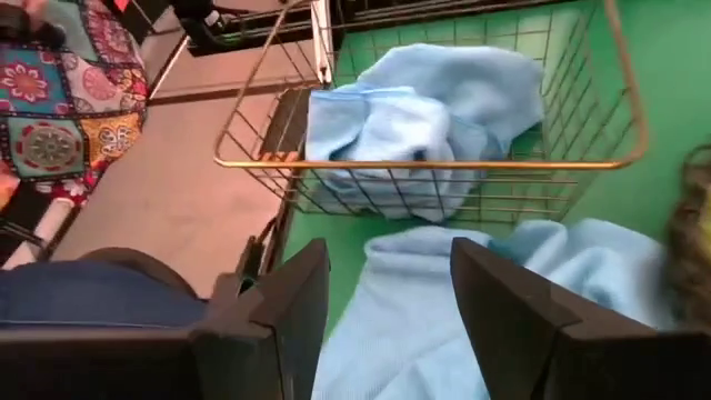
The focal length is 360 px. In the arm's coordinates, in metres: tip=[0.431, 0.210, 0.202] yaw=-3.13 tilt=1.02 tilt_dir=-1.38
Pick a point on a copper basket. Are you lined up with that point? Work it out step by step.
Copper basket: pixel (444, 165)
Where the gripper would land if lowered straight down: (439, 370)
Offset right in the picture ≈ 0.025 m
Offset up in the picture ≈ 0.111 m
Picture right, in the arm's axes = (cos(yaw), sin(yaw)) = (cos(-3.13), sin(-3.13)) = (-1.000, -0.012)
Picture up, in the arm's axes = (-sin(yaw), cos(yaw)) = (0.012, -1.000)
Move = offset right * picture right + offset up * picture up = 0.025 * (-1.000, -0.012) + 0.111 * (0.012, -1.000) = (-0.024, -0.111) m
Target = tip + move = (0.431, 0.210) + (-0.024, -0.111) = (0.407, 0.099) m
Length of the move = sqrt((-0.024)^2 + (-0.111)^2) = 0.114 m
Lined up (within 0.02 m)? 0.114 >= 0.02, so no
